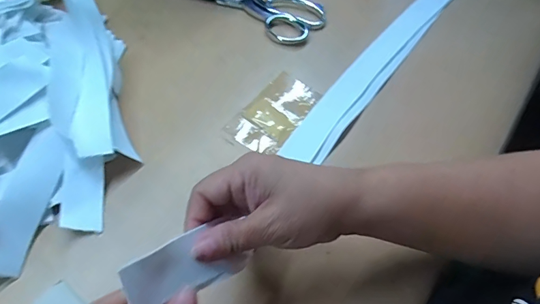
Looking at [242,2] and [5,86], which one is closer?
[5,86]

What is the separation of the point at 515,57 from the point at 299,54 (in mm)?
381

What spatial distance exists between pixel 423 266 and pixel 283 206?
0.452 feet

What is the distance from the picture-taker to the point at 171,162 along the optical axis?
361 mm

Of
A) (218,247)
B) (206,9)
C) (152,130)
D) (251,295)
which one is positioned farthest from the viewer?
(206,9)

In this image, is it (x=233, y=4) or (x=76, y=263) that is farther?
(x=233, y=4)

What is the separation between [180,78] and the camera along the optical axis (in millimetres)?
418

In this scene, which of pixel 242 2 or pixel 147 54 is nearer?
pixel 147 54

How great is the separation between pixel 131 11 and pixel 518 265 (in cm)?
45.6

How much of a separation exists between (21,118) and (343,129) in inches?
11.05

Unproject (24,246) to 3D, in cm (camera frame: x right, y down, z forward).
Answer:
(-18.6, 7.2, 30.4)

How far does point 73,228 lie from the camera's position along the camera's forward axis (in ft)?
1.02

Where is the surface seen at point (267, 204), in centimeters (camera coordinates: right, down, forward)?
(-0.1, 3.1, 23.3)

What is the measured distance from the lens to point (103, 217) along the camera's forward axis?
32.7 cm

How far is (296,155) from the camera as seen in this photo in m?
0.38

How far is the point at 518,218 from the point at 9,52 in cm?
41.2

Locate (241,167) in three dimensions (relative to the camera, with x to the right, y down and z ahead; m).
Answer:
(-0.017, 0.009, 0.241)

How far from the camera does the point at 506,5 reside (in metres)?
0.55

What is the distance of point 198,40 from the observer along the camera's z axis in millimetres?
453

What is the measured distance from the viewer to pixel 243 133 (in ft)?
1.25

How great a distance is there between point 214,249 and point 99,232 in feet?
0.44

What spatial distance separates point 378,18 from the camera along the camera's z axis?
20.58 inches

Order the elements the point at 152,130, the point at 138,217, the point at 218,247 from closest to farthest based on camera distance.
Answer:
the point at 218,247, the point at 138,217, the point at 152,130
